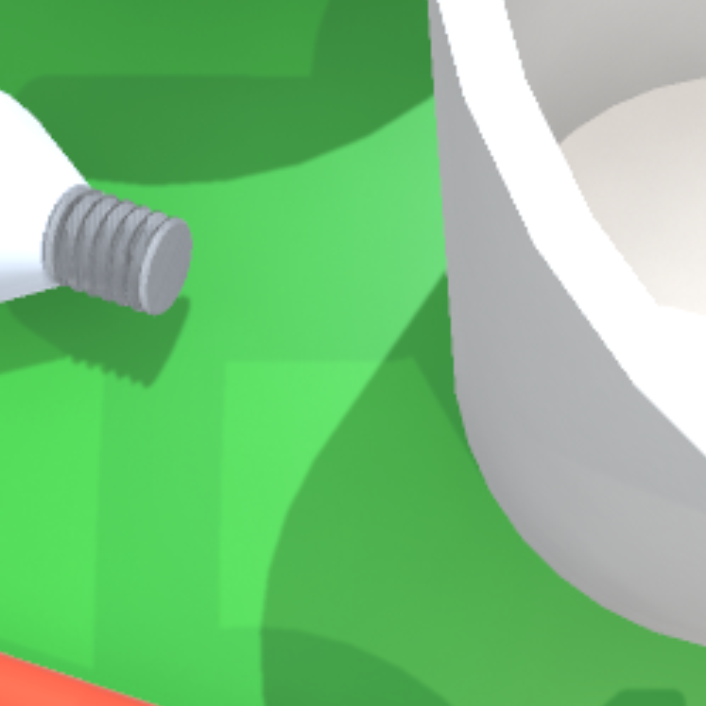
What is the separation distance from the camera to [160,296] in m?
0.137

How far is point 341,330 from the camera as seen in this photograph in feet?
0.488

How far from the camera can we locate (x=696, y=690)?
0.424 ft

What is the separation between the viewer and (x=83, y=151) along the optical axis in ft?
0.527

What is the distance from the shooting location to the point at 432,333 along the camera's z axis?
147mm

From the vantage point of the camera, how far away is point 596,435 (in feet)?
0.179
